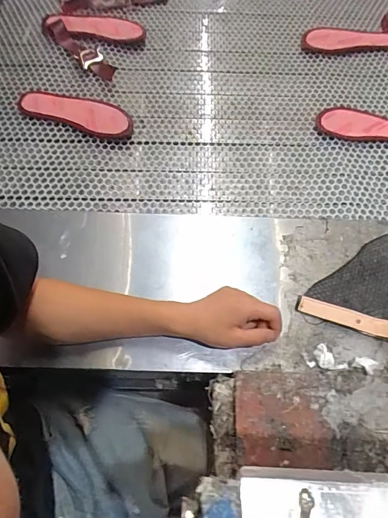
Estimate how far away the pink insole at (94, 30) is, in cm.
83.5
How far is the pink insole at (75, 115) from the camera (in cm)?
73.6
